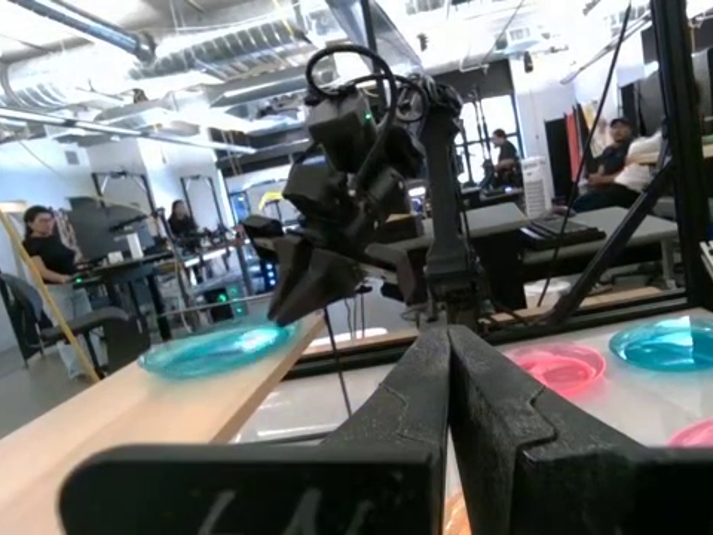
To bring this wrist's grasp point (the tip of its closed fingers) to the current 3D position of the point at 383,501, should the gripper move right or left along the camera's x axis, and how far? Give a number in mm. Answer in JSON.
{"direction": "left", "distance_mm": 19}

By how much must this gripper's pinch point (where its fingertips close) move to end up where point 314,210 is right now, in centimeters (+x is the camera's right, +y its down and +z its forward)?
(-5.9, -7.3, 34.3)

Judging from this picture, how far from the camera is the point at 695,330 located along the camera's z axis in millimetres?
561

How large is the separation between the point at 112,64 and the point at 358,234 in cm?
456.6

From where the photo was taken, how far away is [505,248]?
1039 mm

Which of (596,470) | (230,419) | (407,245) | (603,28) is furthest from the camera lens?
(603,28)

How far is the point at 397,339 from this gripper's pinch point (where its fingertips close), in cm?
73.9

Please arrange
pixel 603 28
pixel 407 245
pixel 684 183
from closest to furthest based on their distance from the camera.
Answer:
pixel 684 183 < pixel 407 245 < pixel 603 28

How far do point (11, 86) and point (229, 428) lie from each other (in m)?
4.942

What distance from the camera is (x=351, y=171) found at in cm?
47.6

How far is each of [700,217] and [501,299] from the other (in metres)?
0.459

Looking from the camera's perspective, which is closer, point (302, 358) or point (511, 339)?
point (511, 339)

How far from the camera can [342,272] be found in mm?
445

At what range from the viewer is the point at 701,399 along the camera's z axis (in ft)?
1.480

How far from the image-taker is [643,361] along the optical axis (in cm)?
55.3

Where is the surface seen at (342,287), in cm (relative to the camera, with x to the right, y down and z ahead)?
(-1.2, 1.9, 45.5)

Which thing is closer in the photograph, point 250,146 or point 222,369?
point 222,369

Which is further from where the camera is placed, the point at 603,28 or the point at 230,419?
the point at 603,28

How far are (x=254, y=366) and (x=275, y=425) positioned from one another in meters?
0.264

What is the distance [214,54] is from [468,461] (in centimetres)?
452.0

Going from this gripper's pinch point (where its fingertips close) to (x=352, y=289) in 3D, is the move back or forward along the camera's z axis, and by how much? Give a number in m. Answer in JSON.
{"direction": "forward", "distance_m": 0.351}

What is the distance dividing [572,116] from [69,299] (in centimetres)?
474.8

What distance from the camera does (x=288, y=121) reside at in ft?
16.488

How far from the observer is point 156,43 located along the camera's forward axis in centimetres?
398.4

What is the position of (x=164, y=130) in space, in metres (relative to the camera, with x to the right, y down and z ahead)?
(-1.916, -1.378, 5.017)

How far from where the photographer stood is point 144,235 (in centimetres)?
399.2

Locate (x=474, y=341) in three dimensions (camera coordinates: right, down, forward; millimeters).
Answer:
(24, 15, 94)
